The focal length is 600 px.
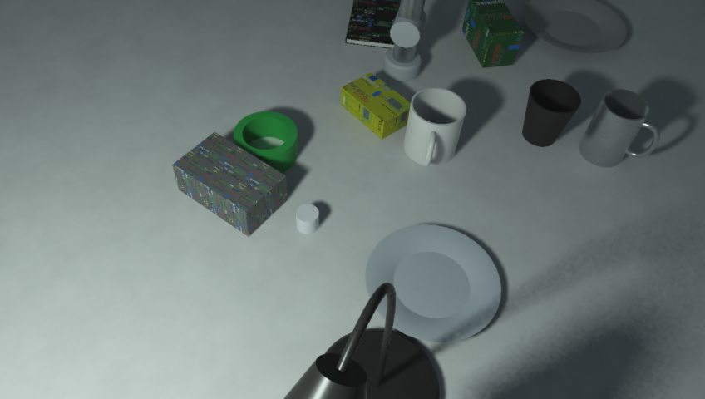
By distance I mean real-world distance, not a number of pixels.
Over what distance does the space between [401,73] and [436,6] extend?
28.2cm

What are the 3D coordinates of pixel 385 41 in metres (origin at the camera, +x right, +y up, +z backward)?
(0.067, 0.320, -1.215)

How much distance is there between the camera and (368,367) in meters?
0.771

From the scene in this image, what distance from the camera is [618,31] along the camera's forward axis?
127.8 cm

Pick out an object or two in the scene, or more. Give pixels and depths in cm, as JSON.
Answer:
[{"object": "cup", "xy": [544, 120], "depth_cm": 101.0}, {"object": "box", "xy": [376, 105], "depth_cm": 105.1}, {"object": "cap", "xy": [307, 219], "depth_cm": 89.9}, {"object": "plate", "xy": [435, 283], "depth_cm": 87.3}]

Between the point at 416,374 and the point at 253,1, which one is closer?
the point at 416,374

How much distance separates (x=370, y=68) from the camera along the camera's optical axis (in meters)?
1.178

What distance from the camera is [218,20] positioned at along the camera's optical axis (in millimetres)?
1248

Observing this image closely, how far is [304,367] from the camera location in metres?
0.785

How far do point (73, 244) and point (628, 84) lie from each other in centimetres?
105.5

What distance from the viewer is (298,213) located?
905 millimetres

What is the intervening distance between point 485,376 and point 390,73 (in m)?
0.606

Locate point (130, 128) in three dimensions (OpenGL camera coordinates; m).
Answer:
(-0.385, 0.124, -1.039)

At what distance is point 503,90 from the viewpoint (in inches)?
45.65

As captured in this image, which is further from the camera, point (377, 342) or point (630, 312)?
point (630, 312)

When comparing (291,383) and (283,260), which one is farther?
(283,260)

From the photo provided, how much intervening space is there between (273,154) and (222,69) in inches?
11.51

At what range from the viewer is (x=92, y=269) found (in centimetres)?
85.9
